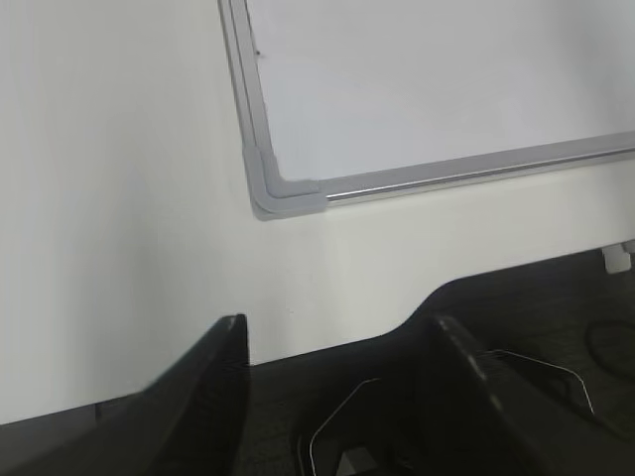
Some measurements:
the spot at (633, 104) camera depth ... 358 mm
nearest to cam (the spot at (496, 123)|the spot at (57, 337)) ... the spot at (57, 337)
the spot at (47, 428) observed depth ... 285 mm
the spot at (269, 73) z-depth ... 341 mm
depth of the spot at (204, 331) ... 303 mm
